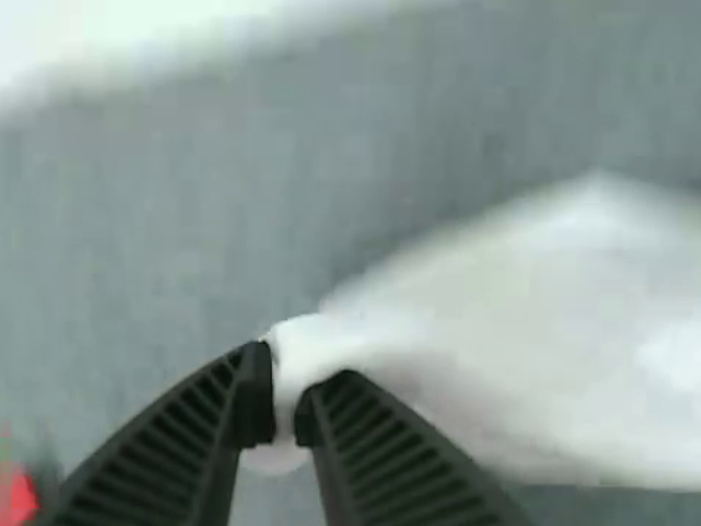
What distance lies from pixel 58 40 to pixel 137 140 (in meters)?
0.073

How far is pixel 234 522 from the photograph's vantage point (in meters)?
0.287

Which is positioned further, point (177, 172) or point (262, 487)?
point (177, 172)

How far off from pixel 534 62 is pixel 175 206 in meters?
0.200

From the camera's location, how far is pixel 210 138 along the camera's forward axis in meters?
0.348

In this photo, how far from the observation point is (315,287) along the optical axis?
0.318 metres

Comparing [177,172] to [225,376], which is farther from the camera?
[177,172]

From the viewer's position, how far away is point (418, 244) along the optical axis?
32.2cm

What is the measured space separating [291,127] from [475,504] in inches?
11.13

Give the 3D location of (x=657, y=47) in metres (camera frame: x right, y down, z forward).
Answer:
(0.156, -0.110, 0.346)

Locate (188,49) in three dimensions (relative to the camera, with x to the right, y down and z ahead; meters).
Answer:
(-0.090, -0.119, 0.365)

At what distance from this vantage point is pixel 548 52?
350 mm

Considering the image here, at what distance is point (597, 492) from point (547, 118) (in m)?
0.177

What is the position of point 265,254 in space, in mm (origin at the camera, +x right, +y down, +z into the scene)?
(-42, -4, 325)

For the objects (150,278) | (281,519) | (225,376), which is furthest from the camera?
(150,278)

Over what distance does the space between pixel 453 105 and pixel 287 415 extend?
0.255 m

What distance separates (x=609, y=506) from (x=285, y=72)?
0.258 m

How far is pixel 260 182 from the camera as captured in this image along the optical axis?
0.338m

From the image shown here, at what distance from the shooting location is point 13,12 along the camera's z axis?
1.113ft

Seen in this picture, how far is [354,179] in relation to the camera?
0.335m

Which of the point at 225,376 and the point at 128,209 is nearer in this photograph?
the point at 225,376

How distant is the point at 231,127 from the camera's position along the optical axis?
34.9 cm

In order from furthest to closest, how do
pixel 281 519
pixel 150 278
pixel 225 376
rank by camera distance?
pixel 150 278
pixel 281 519
pixel 225 376
